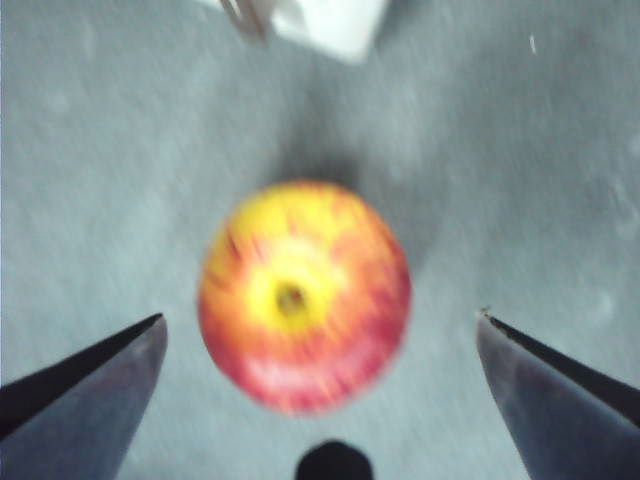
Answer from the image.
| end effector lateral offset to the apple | left: 0.7 centimeters |
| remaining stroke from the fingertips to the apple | 0.6 centimeters |
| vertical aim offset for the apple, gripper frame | up: 0.7 centimeters |
